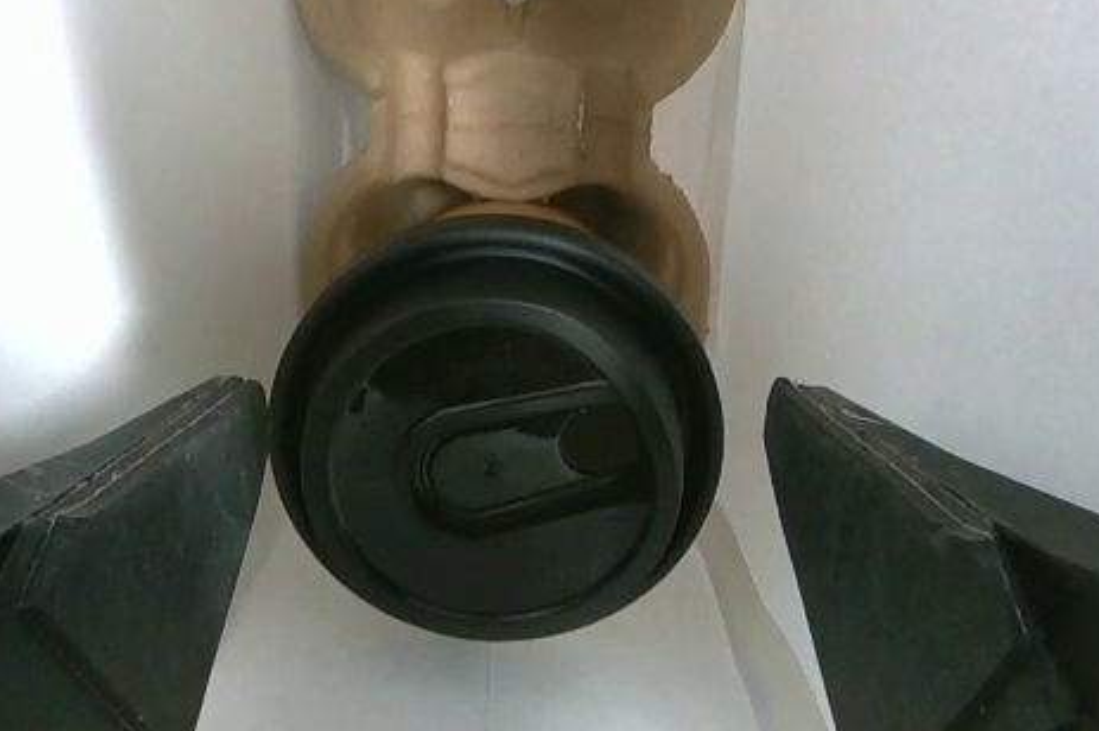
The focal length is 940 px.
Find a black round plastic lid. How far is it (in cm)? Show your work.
Location: (499, 416)
Edges: (271, 427), (720, 427)
Apparent span = 720 - 271 = 449 px
Actual span: about 6.6 cm
Distance = focal length * actual span / apparent span = 940 * 6.6 / 449 = 13.8 cm
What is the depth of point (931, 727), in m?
0.095
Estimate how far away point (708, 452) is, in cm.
13.8
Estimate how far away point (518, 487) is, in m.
0.135
